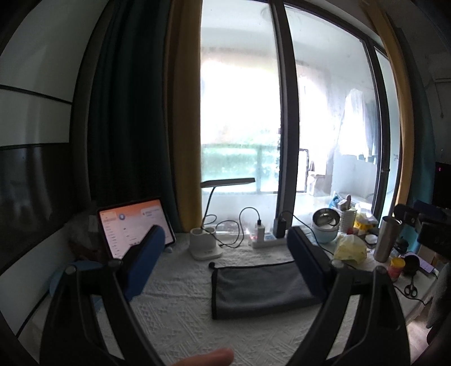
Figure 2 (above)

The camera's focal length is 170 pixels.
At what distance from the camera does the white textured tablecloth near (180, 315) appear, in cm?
The depth is 29 centimeters.
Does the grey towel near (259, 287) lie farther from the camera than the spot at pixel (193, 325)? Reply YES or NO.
YES
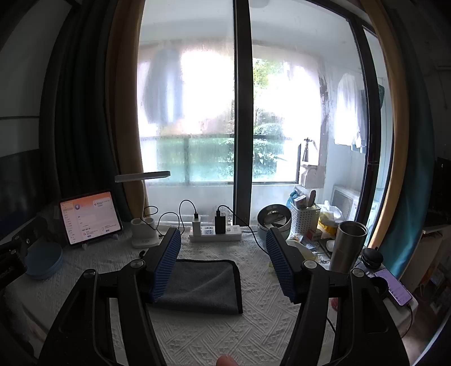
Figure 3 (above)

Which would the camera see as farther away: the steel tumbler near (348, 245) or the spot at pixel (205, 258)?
That would be the spot at pixel (205, 258).
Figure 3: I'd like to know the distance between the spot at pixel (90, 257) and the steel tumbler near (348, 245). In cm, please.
78 centimeters or so.
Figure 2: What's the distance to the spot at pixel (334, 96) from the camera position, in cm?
It's about 74 centimeters away.
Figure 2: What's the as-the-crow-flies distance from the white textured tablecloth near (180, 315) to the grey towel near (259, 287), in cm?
Best guess: 21 centimeters.
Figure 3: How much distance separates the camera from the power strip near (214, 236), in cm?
Looks like 61 centimeters.
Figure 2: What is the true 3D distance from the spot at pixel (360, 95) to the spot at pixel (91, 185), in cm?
I'd say 154 centimeters.
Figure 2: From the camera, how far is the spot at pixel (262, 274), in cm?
About 44 centimeters.
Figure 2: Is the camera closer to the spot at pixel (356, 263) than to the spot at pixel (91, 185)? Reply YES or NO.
YES
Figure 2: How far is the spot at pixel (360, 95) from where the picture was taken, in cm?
About 77 centimeters.
